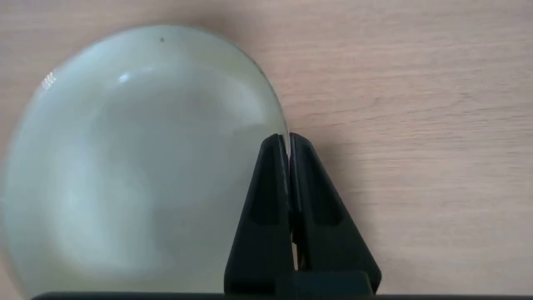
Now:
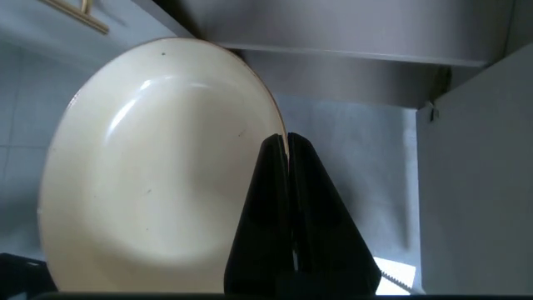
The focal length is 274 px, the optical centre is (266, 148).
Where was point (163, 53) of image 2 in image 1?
moved
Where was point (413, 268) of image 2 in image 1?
out of view
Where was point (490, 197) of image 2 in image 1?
out of view
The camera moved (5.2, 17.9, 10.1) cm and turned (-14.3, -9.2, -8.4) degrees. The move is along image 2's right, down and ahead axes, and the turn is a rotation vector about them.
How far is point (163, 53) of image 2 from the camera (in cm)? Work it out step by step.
In image 1: it moved, so can't triangulate
Estimated depth: about 16.5 cm
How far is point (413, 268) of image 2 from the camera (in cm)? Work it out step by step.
In image 1: out of view, so can't triangulate
Estimated depth: about 70.3 cm
